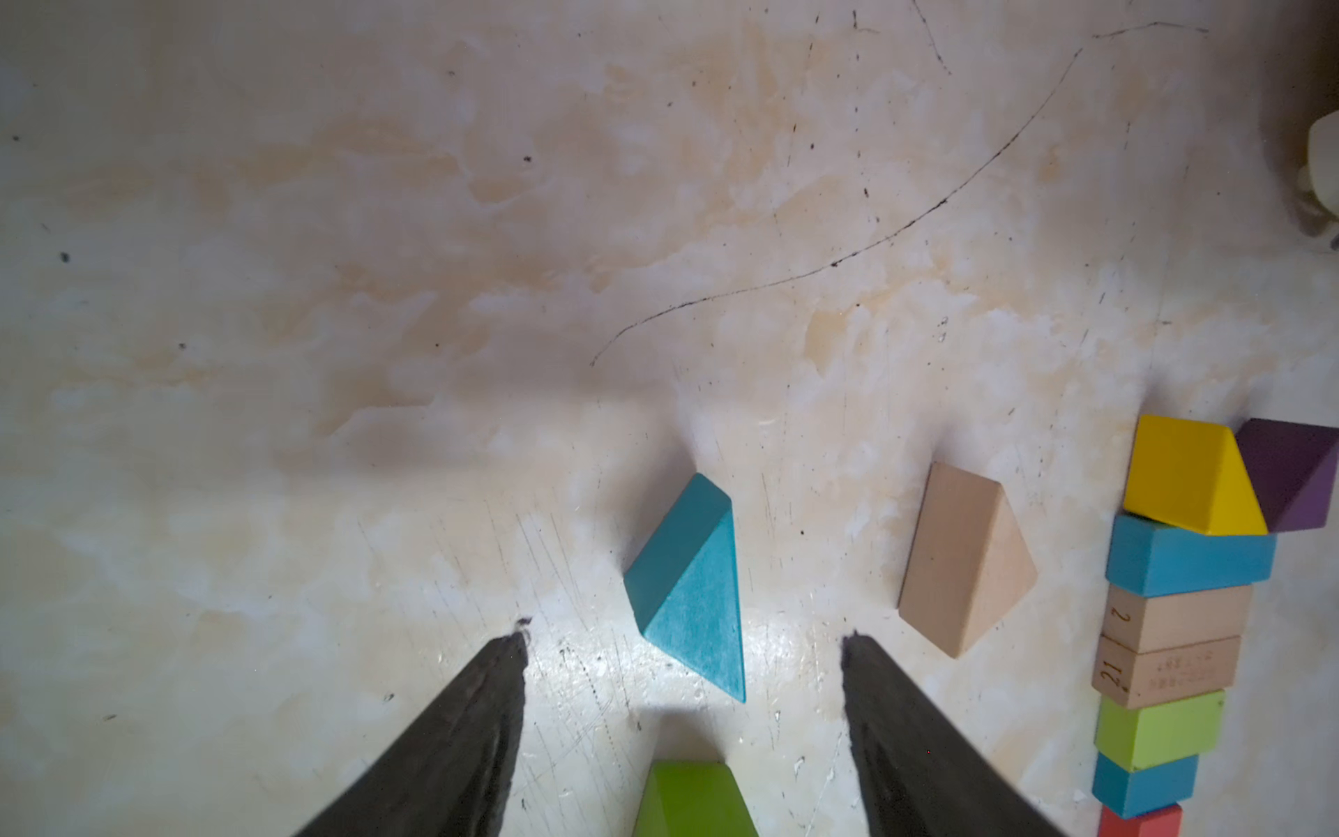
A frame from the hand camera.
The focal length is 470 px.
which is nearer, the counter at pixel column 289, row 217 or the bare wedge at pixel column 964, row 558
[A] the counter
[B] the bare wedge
[A] the counter
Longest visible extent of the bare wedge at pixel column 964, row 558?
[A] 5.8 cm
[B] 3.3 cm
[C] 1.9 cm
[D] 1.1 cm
[A] 5.8 cm
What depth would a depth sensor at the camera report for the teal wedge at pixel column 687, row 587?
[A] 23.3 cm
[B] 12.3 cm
[B] 12.3 cm
